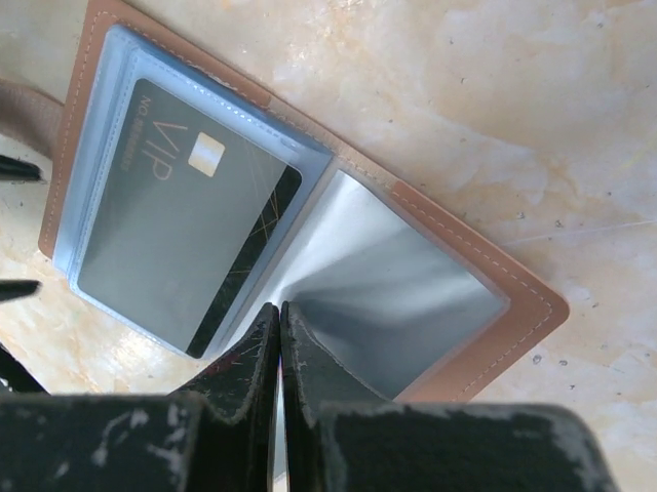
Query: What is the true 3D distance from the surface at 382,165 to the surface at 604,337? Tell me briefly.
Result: The estimated distance from the surface at 604,337 to the surface at 382,165 is 3.3 inches.
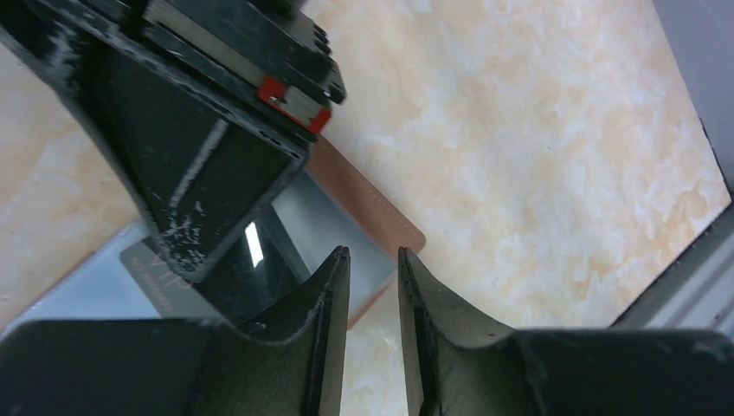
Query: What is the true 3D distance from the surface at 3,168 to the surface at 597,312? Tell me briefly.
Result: The estimated distance from the surface at 597,312 to the surface at 3,168 is 12.7 inches.
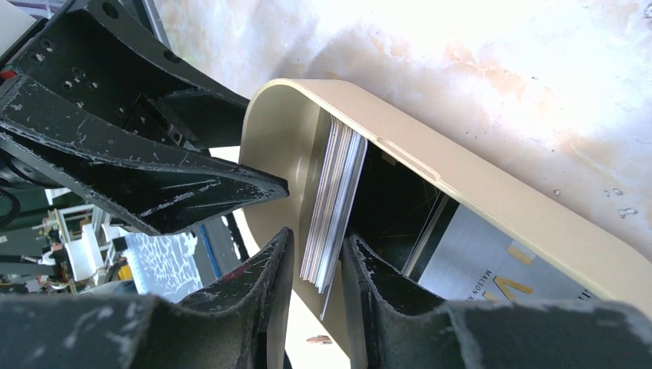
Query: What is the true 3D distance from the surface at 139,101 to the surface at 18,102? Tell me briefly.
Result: The estimated distance from the surface at 18,102 to the surface at 139,101 is 2.7 inches.
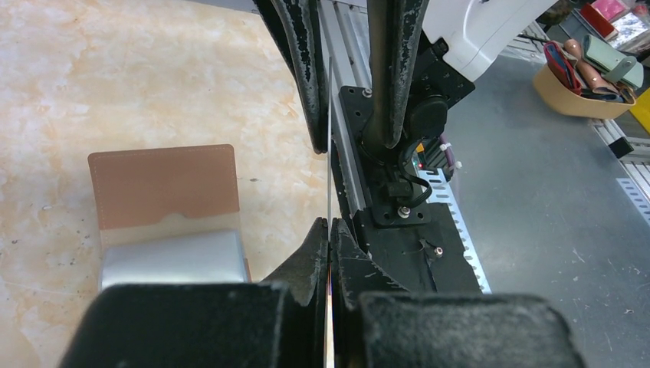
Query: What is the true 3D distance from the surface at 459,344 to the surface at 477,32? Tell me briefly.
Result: The estimated distance from the surface at 477,32 to the surface at 459,344 is 10.4 inches.
